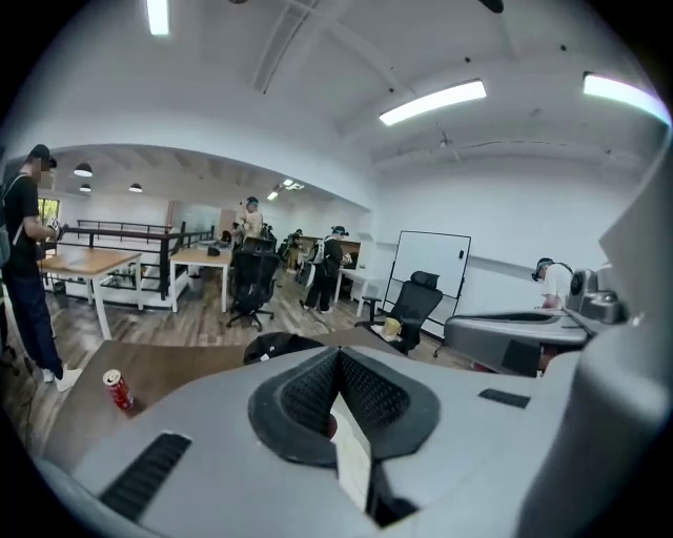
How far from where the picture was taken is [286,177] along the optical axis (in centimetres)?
217.3

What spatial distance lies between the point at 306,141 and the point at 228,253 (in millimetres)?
2270

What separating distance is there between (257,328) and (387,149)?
12.255ft

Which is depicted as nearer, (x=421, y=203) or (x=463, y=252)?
(x=463, y=252)

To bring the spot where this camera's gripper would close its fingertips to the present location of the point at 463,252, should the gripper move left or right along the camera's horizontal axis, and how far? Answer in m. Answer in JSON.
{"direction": "right", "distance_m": 1.731}

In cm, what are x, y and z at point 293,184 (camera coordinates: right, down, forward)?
(-123.0, -237.4, 413.5)

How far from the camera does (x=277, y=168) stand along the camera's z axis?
1.981 metres

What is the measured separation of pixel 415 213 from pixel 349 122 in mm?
1992

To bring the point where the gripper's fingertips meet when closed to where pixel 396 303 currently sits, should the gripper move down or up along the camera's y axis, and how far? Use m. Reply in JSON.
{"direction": "down", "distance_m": 0.363}

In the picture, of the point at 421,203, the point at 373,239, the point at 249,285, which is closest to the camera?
the point at 249,285

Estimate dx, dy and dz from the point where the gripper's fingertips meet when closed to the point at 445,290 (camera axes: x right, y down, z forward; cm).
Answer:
(155.8, 28.7, 189.8)

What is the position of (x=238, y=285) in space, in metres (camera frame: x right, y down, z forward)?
(-1.120, 0.208, 1.616)

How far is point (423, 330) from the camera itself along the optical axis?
2415mm

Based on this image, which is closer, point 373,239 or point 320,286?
point 320,286

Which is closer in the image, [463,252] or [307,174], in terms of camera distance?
[463,252]

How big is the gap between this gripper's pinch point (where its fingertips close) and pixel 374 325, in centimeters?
157.3

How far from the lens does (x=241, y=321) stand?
1.830 m

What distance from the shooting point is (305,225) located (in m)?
5.755

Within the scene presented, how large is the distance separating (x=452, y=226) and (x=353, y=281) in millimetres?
2346

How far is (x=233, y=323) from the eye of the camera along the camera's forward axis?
5.708ft

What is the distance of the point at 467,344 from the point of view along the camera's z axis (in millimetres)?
89

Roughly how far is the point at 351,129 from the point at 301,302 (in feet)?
10.478

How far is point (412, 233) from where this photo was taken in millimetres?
2495

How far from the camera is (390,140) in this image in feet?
7.556

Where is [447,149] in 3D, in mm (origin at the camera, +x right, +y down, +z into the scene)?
(1710, -1822, 1804)

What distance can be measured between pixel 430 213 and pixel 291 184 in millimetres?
3679

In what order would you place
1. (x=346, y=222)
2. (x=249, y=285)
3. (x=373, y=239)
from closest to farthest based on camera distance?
(x=249, y=285) < (x=373, y=239) < (x=346, y=222)
